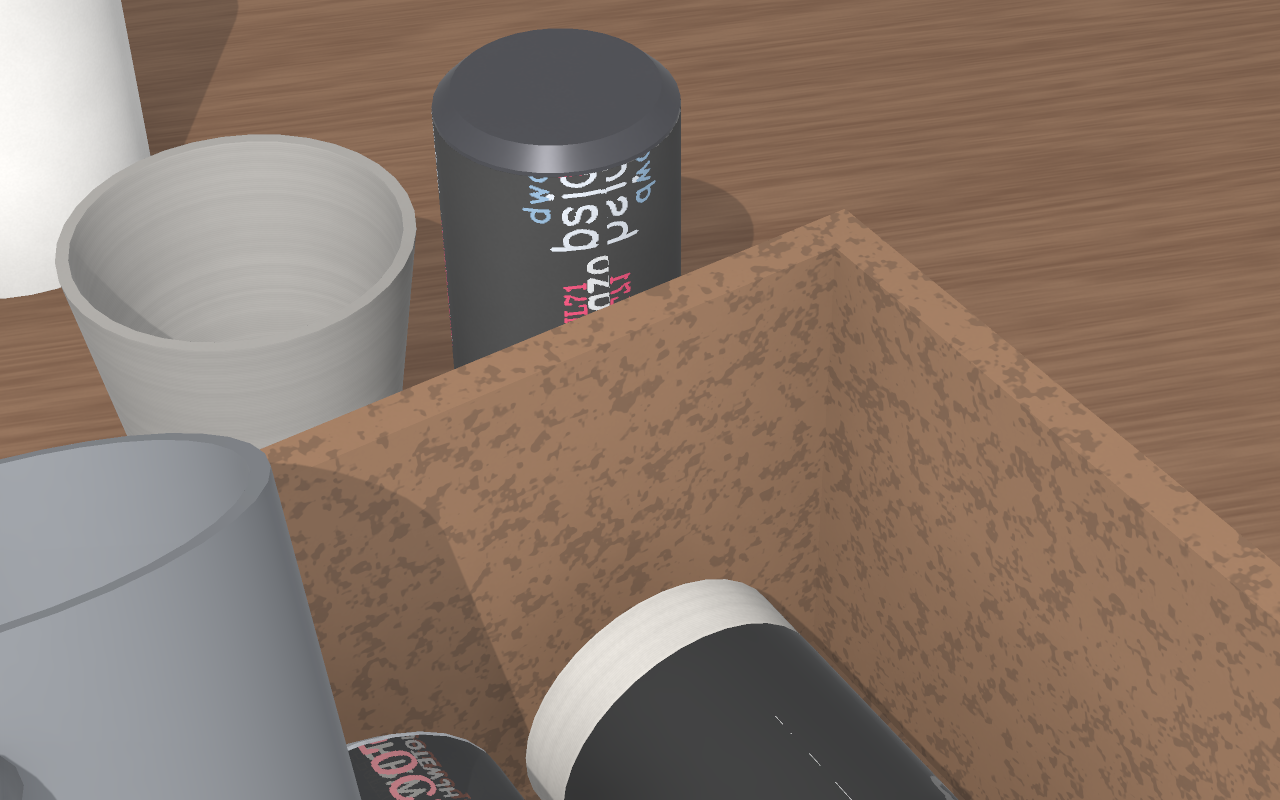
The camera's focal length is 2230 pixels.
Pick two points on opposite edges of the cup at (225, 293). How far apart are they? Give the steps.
Physical span ≈ 8.0 cm
Endpoints: (89, 350), (414, 216)
Span in pixels = √((414 - 89)² + (350 - 216)²) = 352 px
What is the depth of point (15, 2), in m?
0.581
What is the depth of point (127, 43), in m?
0.634
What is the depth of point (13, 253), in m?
0.627
